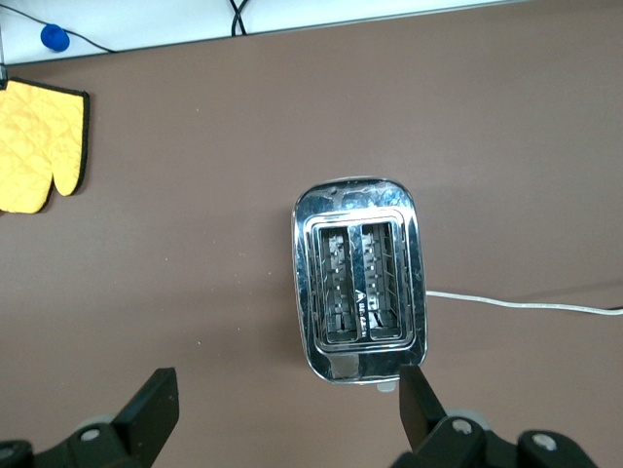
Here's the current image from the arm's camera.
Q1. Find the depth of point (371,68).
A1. 62.8cm

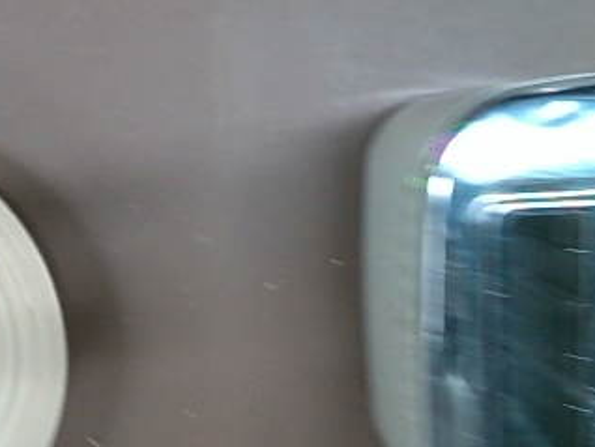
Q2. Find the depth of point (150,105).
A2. 48.2cm

